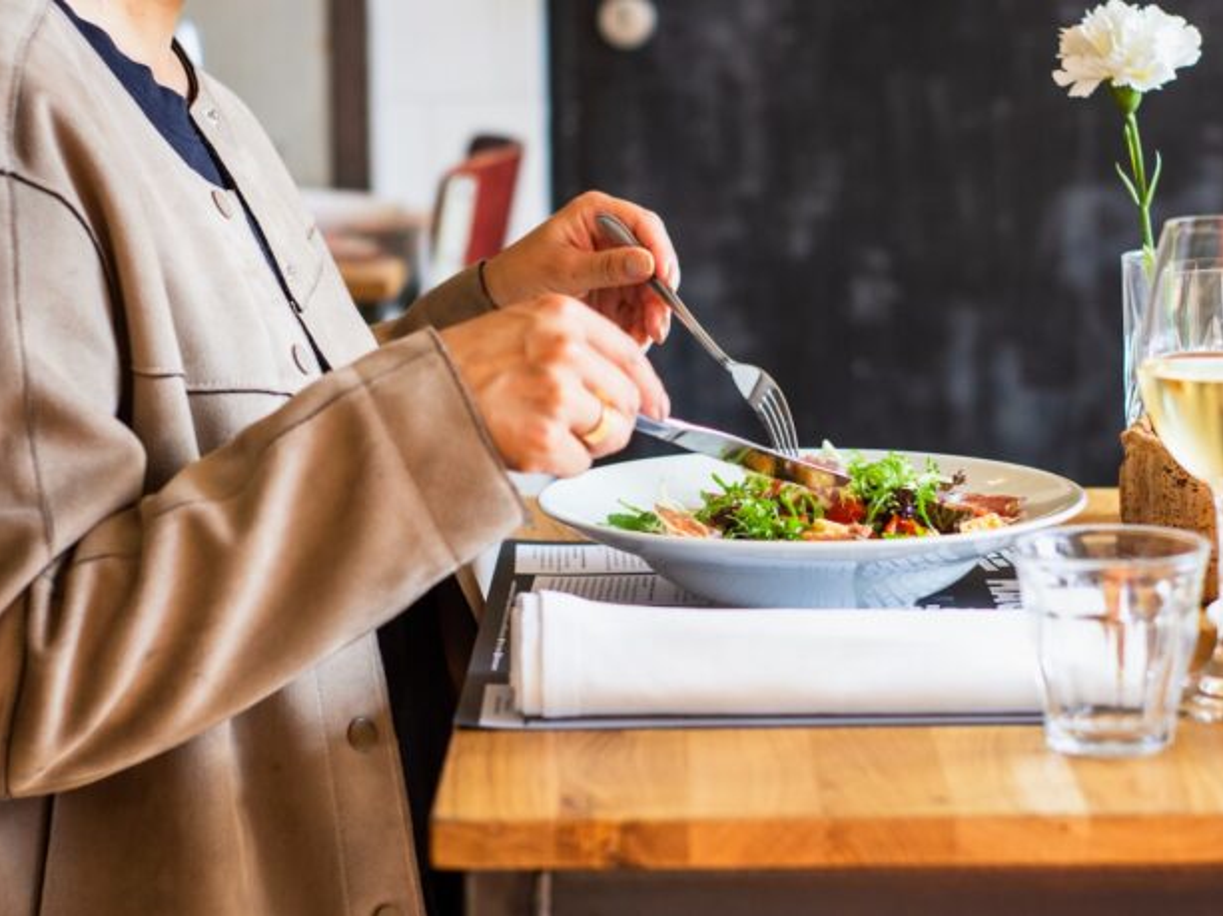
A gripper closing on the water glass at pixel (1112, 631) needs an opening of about 0.06 meters.
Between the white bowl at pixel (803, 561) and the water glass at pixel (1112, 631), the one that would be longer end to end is the white bowl.
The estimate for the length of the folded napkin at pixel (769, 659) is 0.22 meters.
